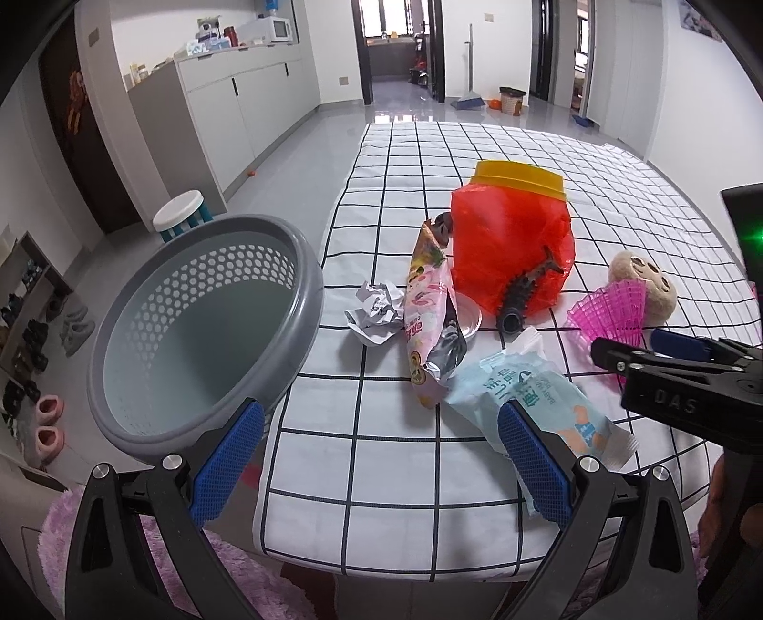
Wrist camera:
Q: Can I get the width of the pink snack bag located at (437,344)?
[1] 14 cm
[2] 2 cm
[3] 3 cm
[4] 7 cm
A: [3]
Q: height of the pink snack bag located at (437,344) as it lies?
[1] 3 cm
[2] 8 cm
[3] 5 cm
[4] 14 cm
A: [1]
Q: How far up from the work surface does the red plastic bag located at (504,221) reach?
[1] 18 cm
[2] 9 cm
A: [2]
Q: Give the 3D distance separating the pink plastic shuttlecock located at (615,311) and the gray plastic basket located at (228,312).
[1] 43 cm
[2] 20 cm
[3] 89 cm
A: [1]
